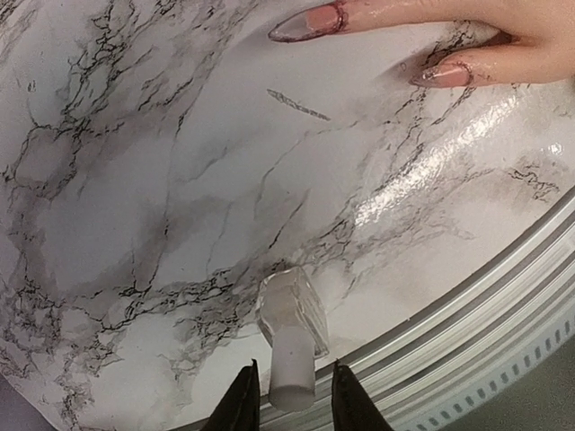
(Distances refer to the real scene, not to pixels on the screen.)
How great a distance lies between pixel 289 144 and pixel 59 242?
0.480 feet

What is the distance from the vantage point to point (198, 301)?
15.1 centimetres

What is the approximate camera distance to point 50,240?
14.4 cm

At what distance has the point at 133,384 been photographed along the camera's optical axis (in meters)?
0.18

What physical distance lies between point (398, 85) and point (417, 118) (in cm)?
1.6

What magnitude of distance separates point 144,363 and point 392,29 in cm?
23.4

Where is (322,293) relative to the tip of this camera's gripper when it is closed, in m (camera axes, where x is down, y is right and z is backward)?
(-0.018, 0.013, -0.054)

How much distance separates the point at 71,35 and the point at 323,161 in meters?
0.15

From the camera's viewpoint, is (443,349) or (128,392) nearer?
(443,349)

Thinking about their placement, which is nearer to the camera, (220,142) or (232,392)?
(232,392)

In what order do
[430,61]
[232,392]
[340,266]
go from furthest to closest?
[340,266] → [430,61] → [232,392]

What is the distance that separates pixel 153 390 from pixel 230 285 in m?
0.12

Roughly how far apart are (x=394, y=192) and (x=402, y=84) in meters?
0.05

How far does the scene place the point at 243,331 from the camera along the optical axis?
0.514 ft

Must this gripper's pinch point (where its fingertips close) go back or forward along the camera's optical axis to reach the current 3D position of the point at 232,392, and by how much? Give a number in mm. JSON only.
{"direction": "back", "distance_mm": 19}

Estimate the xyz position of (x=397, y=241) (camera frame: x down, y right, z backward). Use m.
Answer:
(0.010, 0.049, -0.138)

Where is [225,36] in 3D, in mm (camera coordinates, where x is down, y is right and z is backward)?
(-79, -29, -110)

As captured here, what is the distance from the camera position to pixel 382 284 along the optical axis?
0.476ft

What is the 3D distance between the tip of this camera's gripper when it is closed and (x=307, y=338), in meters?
0.02

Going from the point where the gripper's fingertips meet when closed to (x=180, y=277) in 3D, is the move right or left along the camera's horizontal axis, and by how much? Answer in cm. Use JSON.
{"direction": "left", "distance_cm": 5.9}

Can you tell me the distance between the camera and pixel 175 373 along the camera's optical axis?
0.562 ft

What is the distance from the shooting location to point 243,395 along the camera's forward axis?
7.2 cm

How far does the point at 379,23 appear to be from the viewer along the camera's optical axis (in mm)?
86

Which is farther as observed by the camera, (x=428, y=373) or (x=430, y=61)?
(x=428, y=373)

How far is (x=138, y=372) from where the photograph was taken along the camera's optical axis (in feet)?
0.57

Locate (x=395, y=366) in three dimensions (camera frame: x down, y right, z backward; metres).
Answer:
(0.089, 0.063, -0.165)

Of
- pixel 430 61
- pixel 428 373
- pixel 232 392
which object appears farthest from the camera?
pixel 428 373
